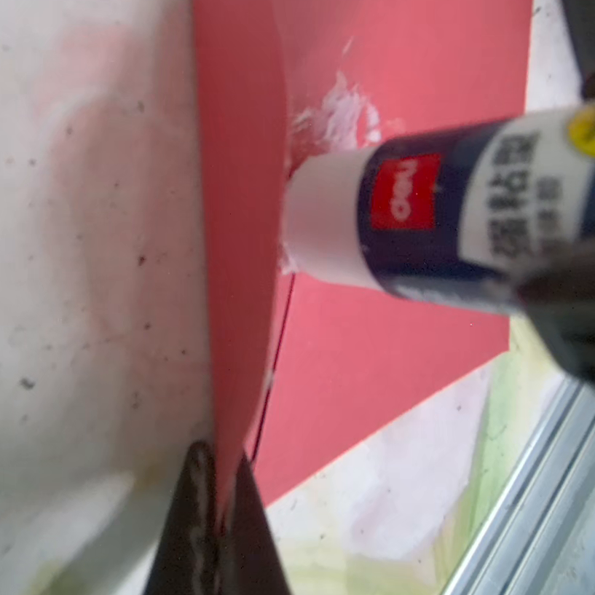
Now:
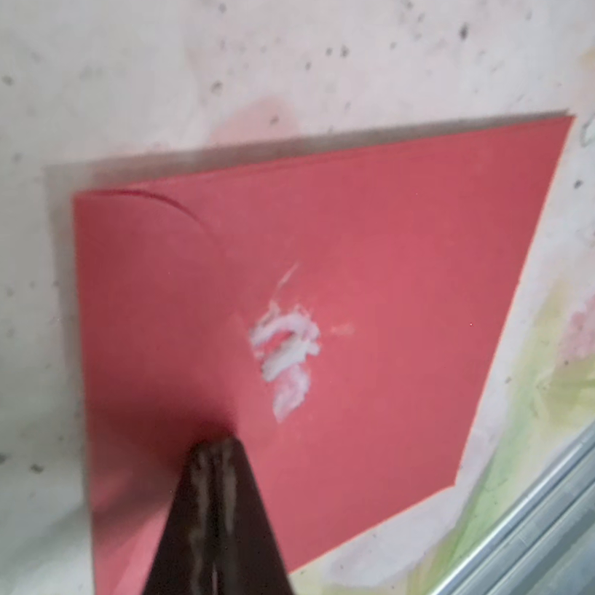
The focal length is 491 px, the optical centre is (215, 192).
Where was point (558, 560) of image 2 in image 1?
[577, 522]
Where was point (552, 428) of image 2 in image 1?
[537, 364]
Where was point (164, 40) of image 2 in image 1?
out of view
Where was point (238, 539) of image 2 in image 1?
on the gripper
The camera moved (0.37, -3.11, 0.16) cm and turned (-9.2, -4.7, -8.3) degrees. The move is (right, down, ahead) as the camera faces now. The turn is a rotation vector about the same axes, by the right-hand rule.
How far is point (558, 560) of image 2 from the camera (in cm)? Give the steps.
Match in image 1: (577, 522)
Lens distortion: small, but non-square pixels can throw off triangulation
Estimated depth ~ 21.6 cm
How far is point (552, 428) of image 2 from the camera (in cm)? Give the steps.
Match in image 1: (537, 364)
Lens distortion: small, but non-square pixels can throw off triangulation
Estimated depth ~ 17.4 cm
